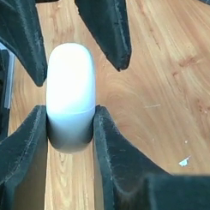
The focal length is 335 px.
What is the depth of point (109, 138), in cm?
10.5
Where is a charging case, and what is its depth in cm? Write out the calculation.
Location: (70, 91)
Endpoints: (70, 43), (70, 152)
Span in pixels = 152 - 43 = 109 px
Real span ~ 4.5 cm
Depth = focal length * real span / span in pixels = 335 * 4.5 / 109 = 13.8 cm
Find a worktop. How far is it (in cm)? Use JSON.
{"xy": [175, 39], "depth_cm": 53.9}
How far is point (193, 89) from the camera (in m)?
0.456
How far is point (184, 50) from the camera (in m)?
0.515
